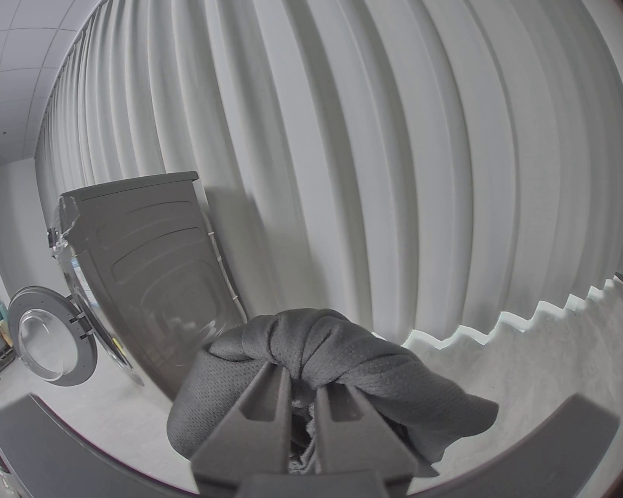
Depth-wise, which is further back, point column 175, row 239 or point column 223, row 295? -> point column 223, row 295
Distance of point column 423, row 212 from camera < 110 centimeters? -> Yes.
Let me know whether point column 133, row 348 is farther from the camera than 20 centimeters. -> Yes.
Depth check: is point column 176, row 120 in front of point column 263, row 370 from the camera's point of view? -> No.
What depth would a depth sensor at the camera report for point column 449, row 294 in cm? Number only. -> 63.1
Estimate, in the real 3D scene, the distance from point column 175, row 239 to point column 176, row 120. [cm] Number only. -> 59.0
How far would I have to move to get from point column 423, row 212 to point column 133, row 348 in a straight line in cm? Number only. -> 88.6
